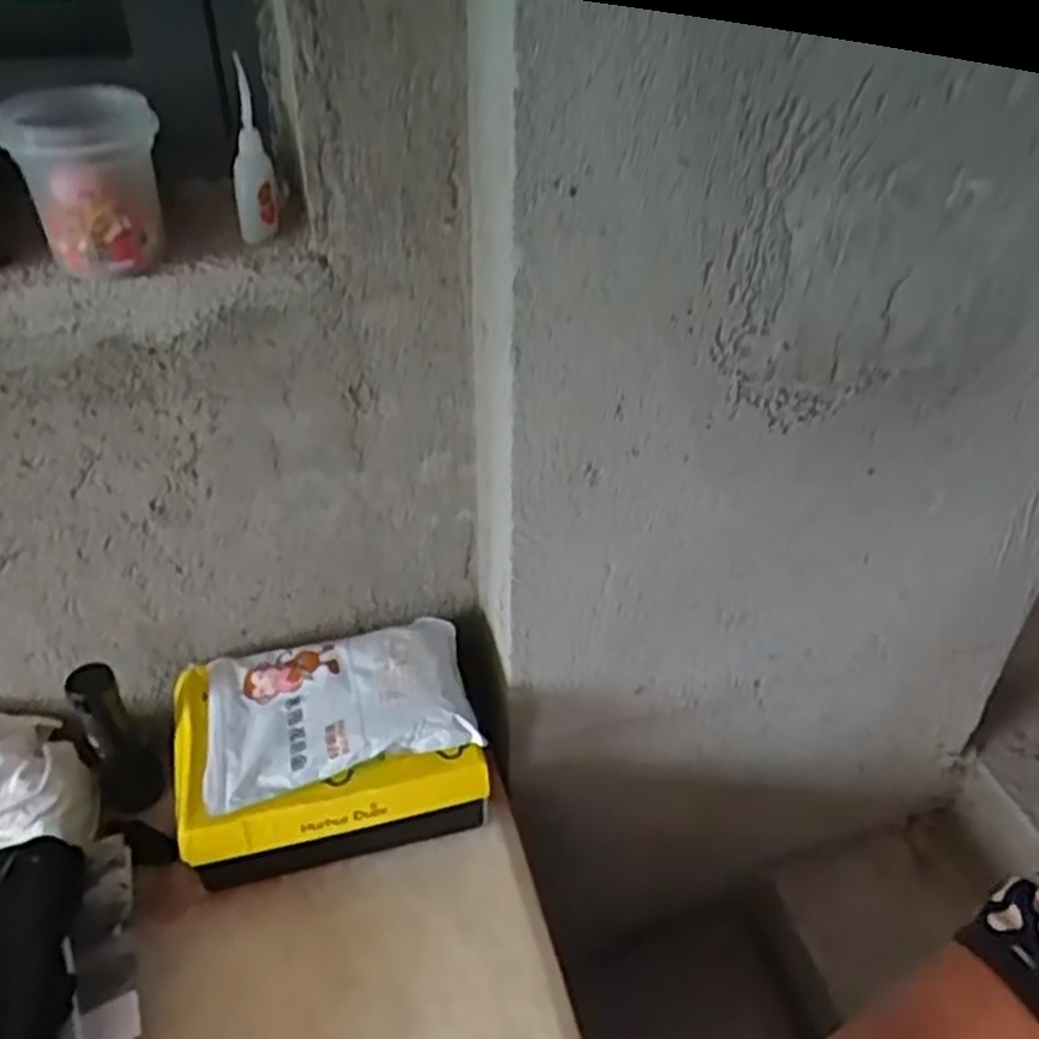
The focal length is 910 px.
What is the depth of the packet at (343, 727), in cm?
80.5
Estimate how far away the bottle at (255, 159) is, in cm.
66.1
